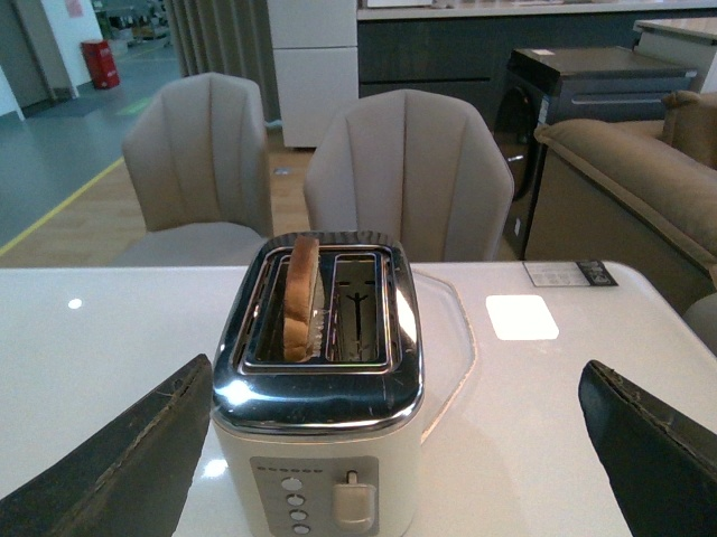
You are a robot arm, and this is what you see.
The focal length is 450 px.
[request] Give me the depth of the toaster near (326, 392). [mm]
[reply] Estimated at 289 mm.
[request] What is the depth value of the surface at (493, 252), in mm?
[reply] Somewhere near 1110 mm.
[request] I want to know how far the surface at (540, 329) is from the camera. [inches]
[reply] Depth: 25 in.
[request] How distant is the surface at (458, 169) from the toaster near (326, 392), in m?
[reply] Just about 0.90 m.
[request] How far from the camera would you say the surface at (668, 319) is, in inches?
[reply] About 26 in from the camera.
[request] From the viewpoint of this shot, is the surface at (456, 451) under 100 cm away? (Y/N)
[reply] Y.
